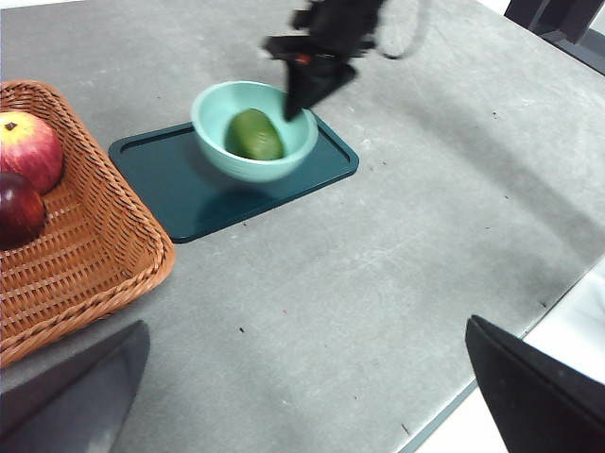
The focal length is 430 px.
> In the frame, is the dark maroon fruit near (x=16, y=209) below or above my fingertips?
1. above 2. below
1
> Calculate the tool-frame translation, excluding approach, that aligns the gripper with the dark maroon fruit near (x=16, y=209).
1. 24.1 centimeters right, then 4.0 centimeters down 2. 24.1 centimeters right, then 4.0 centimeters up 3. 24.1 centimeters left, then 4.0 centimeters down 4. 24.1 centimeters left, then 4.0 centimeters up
3
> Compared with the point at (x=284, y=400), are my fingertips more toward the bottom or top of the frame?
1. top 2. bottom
1
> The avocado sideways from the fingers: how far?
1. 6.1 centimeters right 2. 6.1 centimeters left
2
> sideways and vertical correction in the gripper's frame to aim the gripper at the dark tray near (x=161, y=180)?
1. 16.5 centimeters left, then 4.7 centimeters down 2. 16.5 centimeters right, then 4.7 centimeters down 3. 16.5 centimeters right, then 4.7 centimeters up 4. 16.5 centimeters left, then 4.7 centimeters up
1
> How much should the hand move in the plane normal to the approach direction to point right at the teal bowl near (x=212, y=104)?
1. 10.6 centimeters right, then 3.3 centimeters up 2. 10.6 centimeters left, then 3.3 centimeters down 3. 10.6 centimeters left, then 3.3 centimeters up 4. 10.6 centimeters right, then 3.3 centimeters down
3
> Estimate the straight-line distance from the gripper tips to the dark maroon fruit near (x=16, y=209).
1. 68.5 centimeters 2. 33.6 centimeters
2
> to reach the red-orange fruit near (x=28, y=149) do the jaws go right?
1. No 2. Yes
1
